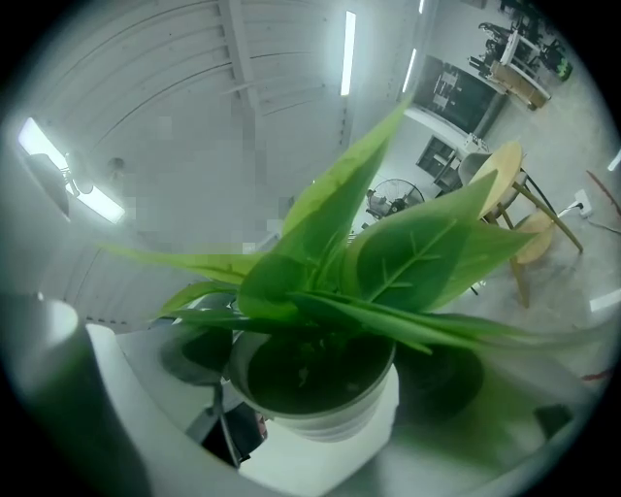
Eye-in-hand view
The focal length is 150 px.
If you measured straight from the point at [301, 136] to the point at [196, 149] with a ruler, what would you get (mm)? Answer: About 1600 millimeters apart.
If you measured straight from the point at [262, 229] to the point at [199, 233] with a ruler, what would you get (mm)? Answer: About 1051 millimeters apart.
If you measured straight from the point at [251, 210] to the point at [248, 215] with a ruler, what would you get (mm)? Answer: About 114 millimeters apart.
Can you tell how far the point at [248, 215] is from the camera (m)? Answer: Approximately 2.407 meters.
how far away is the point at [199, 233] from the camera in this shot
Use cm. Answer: I'd say 190.4 centimeters.
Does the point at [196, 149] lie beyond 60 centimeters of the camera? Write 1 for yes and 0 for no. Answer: 1
